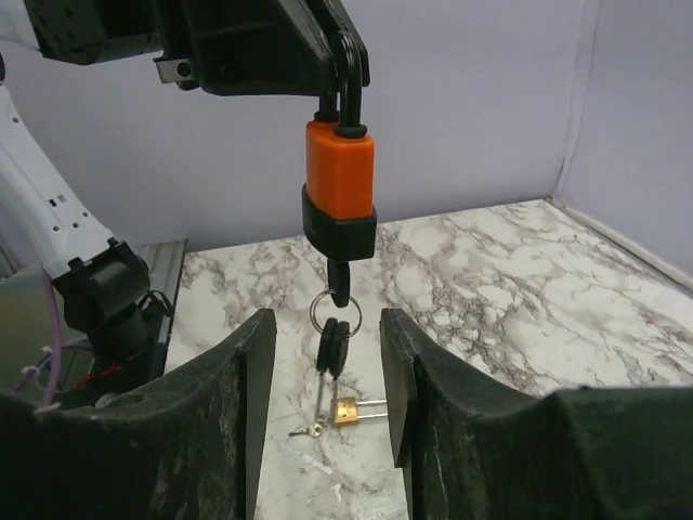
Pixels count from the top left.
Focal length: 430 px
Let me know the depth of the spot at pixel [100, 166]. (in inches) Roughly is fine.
~27 inches
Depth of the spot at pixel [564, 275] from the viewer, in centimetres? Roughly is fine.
~64 centimetres
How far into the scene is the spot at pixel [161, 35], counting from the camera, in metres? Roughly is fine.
~0.19 metres
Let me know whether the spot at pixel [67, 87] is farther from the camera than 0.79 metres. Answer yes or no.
No
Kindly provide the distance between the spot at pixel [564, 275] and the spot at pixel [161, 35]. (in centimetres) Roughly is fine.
~62 centimetres
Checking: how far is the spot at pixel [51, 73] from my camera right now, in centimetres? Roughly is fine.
~61 centimetres
